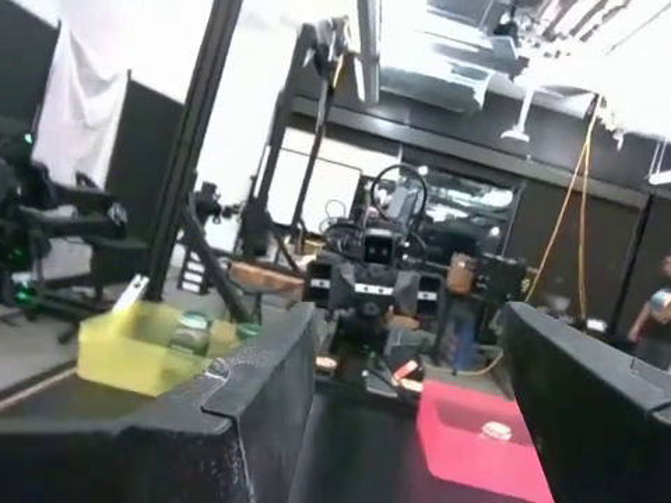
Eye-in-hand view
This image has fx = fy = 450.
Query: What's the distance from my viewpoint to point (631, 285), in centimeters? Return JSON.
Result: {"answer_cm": 433.9}
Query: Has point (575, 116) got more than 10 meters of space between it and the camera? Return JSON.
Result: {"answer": false}
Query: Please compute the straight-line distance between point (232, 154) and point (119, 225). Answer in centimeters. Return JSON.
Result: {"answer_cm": 302.0}
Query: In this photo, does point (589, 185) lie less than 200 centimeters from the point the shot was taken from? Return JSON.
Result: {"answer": false}
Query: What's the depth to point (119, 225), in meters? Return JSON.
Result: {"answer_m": 0.850}
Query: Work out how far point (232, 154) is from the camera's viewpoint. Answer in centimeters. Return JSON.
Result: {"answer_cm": 374.7}
